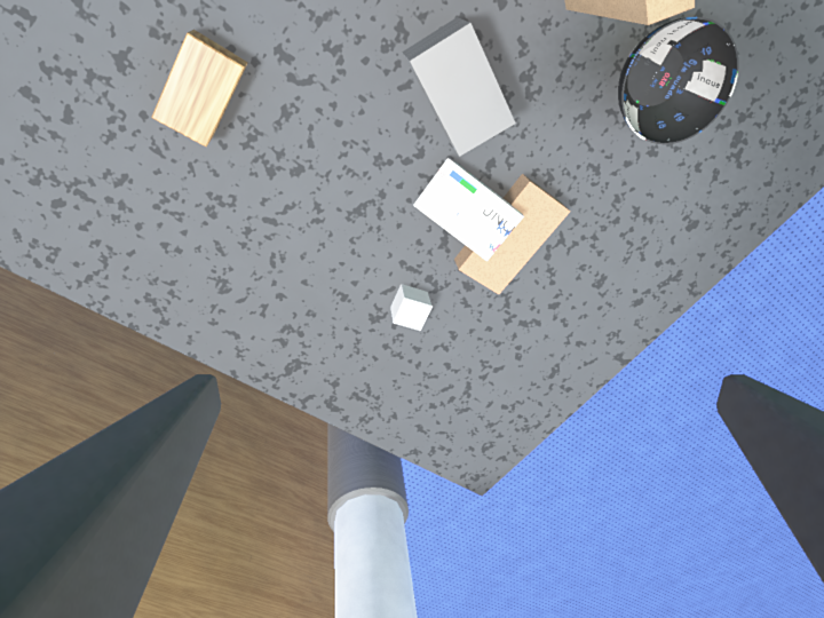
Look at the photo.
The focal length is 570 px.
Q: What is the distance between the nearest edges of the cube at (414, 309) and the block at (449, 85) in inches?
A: Around 5.1 inches.
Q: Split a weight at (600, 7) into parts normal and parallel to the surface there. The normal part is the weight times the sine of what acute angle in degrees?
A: Around 0°.
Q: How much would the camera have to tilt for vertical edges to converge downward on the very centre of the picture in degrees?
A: Around 32°.
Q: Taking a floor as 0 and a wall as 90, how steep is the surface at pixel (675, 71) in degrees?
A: Around 0°.
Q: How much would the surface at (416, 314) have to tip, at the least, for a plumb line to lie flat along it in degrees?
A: Around 90°.
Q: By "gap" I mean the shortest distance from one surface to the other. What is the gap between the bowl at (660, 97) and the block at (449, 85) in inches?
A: Around 3.1 inches.
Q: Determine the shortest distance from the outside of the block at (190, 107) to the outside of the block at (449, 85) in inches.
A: Around 4.3 inches.
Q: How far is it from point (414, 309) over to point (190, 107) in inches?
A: Around 9.0 inches.
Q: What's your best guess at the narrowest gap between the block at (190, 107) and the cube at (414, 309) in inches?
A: Around 7.5 inches.
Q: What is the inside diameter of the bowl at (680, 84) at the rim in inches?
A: Around 3.3 inches.
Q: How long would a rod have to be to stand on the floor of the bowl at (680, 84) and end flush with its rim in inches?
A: Around 1.4 inches.
